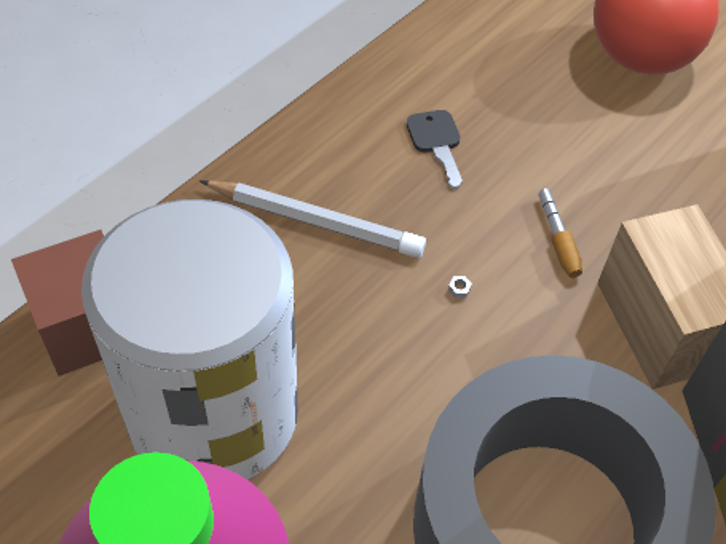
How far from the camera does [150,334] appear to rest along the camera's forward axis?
35.0 cm

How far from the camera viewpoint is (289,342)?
0.384 m

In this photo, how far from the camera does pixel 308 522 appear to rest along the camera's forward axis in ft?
1.403

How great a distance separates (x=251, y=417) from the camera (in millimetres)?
391

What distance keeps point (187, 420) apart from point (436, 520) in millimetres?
100

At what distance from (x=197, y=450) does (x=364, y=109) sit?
0.787ft

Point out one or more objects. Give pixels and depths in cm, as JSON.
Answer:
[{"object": "key", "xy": [436, 139], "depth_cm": 55.0}, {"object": "plug", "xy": [560, 238], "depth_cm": 50.7}, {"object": "can", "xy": [197, 332], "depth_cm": 35.1}]

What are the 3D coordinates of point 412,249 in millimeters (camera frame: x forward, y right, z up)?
(502, 25, 11)

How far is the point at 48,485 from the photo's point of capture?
434 millimetres

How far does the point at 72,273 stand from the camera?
1.470ft

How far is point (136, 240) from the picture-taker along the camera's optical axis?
0.373 m

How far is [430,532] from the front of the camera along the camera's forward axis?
38.4 centimetres

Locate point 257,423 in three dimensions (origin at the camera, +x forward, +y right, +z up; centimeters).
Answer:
(39.8, -4.1, -5.9)
